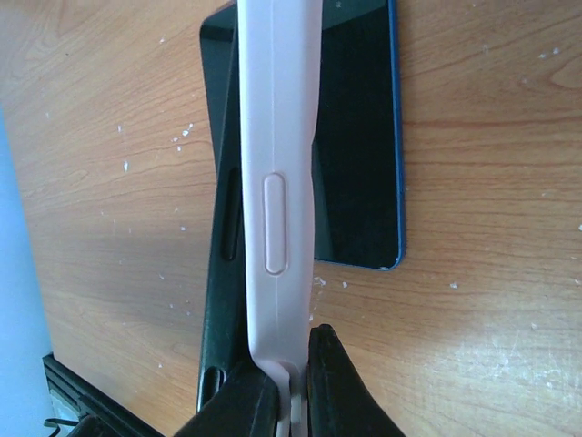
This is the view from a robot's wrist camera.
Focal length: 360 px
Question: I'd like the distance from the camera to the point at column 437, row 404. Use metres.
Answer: 0.194 m

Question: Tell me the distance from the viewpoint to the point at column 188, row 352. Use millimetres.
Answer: 355 mm

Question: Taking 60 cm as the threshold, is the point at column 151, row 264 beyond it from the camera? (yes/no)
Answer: no

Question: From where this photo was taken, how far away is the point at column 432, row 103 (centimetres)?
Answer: 16.9 cm

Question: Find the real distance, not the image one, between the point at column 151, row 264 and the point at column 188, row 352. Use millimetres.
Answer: 98 mm

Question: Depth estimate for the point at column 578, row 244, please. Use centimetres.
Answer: 14.3 cm

